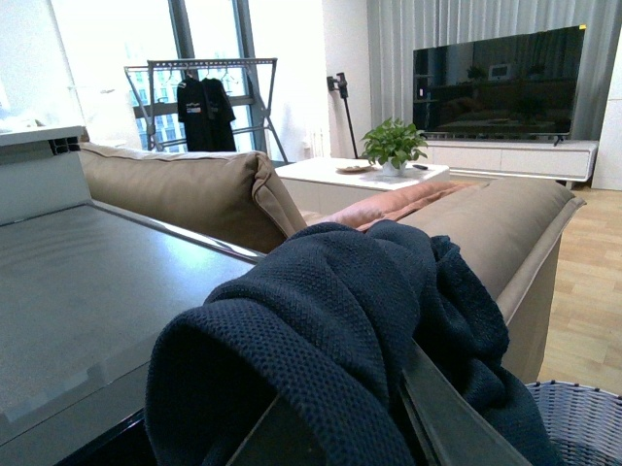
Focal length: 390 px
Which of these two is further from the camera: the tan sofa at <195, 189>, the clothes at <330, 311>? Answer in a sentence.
In terms of distance to the camera, between the tan sofa at <195, 189> and the clothes at <330, 311> the larger belongs to the tan sofa.
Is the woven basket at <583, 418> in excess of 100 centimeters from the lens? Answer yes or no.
no
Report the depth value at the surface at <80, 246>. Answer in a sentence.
The surface at <80, 246> sits 42.5 centimeters from the camera.
